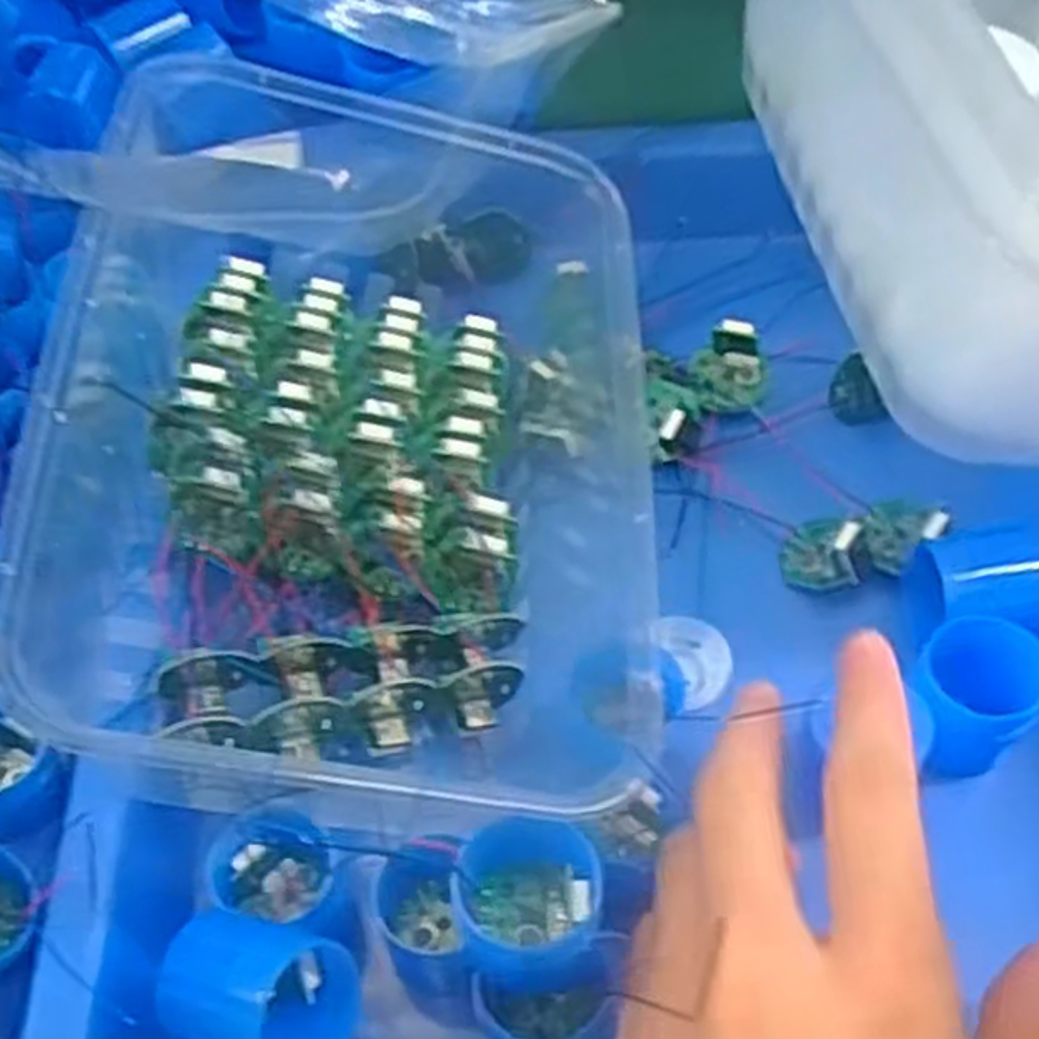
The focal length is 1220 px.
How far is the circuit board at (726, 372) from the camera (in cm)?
36.8
